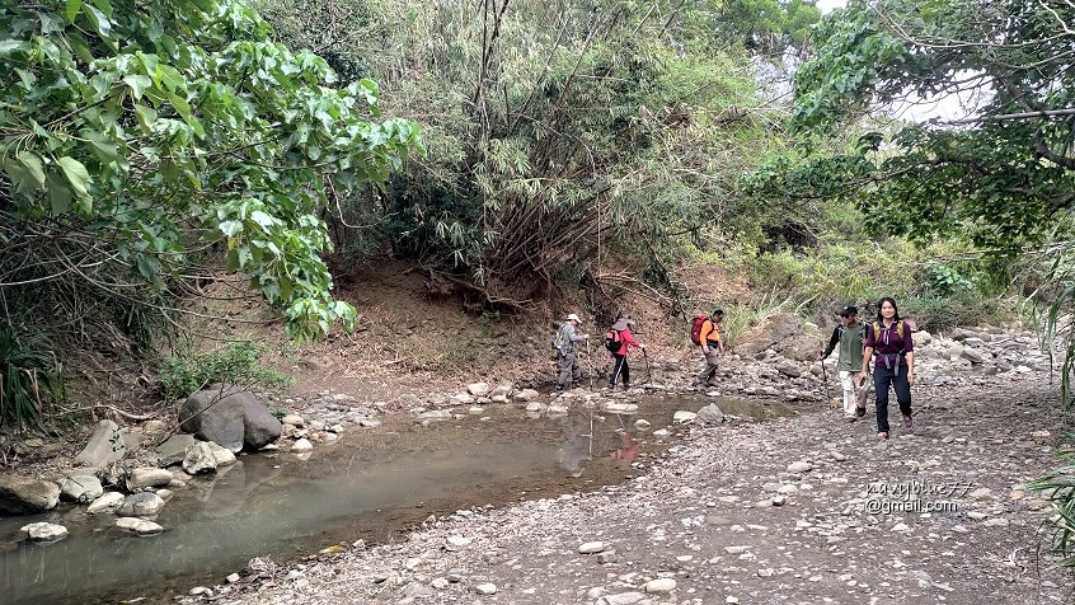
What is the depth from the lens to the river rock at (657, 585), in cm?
416.0
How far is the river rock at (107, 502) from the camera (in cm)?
693.4
